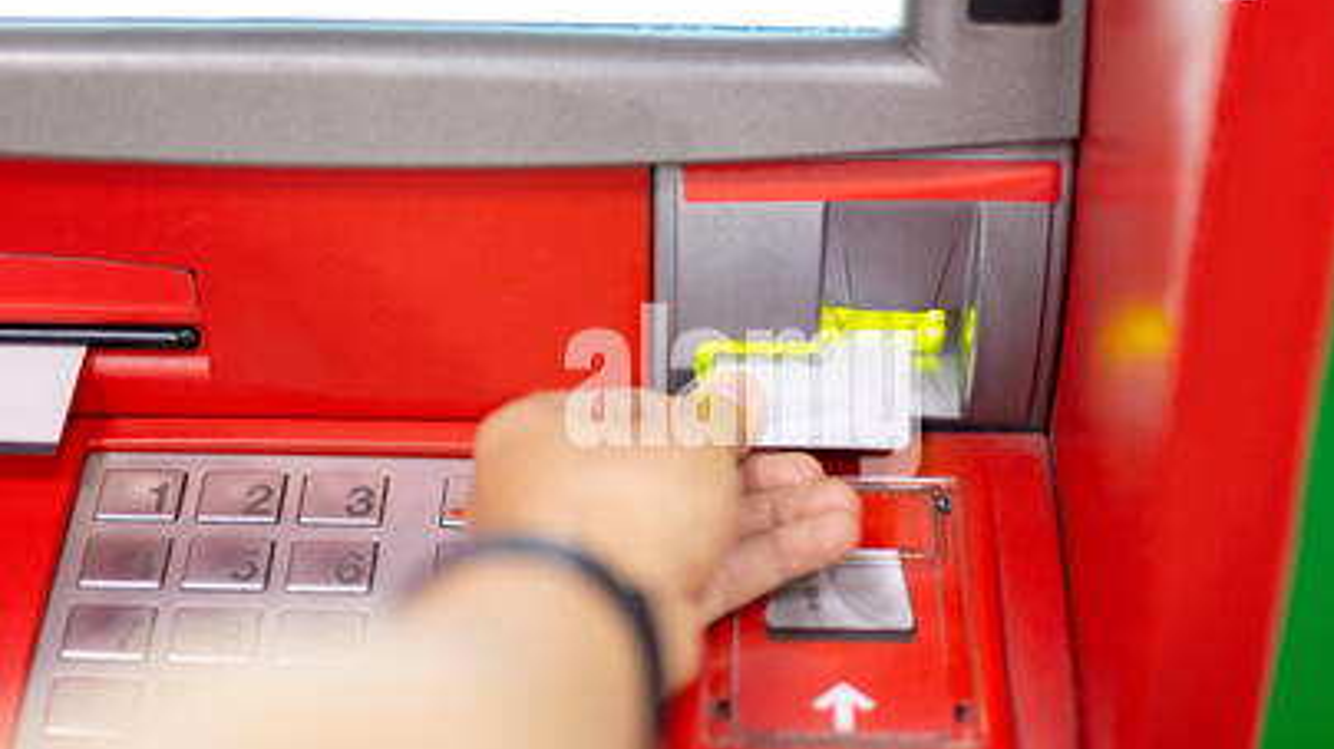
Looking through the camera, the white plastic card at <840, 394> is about 25.4 in away.
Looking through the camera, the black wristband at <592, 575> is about 20.3 in away.
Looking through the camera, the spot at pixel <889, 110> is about 23.8 in away.
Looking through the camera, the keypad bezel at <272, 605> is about 24.5 in away.
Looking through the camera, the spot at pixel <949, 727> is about 23.3 in away.
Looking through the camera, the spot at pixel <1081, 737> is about 23.4 in away.
